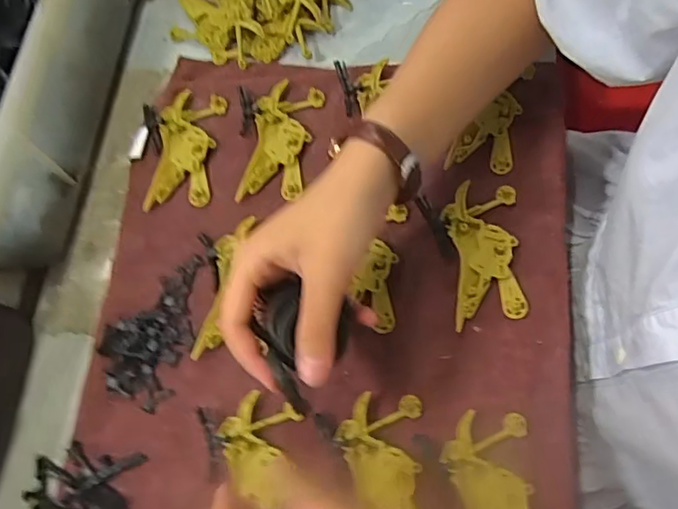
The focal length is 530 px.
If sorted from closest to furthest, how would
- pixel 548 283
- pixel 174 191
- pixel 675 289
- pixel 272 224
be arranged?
pixel 675 289 < pixel 272 224 < pixel 548 283 < pixel 174 191

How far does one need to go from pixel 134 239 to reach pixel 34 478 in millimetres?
182

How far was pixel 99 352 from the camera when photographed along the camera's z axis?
40.8cm

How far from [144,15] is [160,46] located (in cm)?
3.7

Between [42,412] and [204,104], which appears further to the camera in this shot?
[204,104]

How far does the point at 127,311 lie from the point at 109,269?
0.154 feet

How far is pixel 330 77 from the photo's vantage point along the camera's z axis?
460 mm

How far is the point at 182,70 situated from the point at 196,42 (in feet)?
0.144

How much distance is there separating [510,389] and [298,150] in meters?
0.242

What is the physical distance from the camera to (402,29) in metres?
0.464

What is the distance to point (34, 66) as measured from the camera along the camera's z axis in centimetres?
40.0

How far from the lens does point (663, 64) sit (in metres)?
0.274

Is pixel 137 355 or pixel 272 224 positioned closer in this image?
pixel 272 224

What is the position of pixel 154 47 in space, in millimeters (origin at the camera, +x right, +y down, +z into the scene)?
(-165, -188, 512)

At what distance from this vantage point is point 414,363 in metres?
0.358

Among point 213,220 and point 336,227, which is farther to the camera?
point 213,220

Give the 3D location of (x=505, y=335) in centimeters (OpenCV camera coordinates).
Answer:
(11.4, 5.5, 35.2)

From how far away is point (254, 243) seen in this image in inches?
11.26

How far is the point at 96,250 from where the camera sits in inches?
17.85

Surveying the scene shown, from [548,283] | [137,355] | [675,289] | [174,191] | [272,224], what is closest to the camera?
[675,289]

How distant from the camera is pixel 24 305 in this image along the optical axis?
439mm

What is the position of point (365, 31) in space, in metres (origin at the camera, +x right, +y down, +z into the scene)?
(0.025, -0.196, 0.475)

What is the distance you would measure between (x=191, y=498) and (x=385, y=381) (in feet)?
0.481
